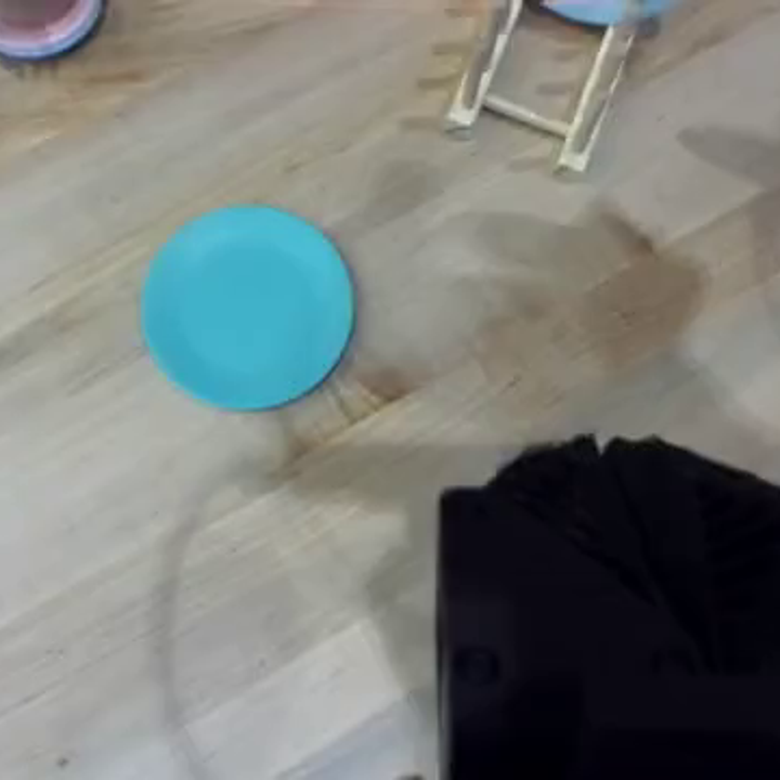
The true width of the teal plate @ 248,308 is 11.7 centimeters.
